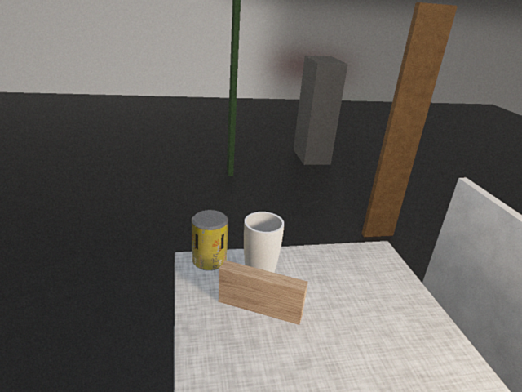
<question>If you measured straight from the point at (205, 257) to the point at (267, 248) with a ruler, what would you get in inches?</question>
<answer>5.3 inches</answer>
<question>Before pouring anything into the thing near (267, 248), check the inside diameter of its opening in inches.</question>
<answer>2.8 inches</answer>
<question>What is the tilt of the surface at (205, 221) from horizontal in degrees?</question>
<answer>0°</answer>
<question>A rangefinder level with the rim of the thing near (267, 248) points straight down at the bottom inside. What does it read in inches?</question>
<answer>4.8 inches</answer>
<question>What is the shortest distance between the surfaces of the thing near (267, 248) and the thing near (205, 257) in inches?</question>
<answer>1.5 inches</answer>
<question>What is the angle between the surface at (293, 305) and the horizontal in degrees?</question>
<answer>90°</answer>
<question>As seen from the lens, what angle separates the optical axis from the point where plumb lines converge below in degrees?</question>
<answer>62°</answer>
